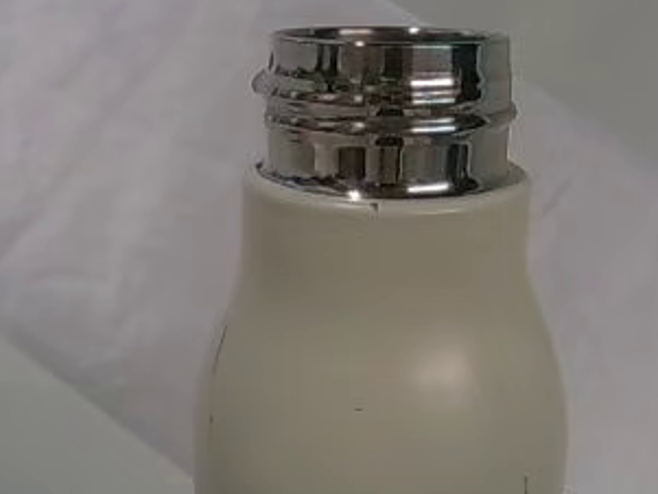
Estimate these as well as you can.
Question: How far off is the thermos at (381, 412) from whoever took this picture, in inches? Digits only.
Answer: 5.1

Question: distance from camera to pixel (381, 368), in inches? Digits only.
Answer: 5.1

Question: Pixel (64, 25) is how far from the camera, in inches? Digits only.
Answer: 23.6

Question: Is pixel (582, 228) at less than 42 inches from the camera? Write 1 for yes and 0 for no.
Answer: 1

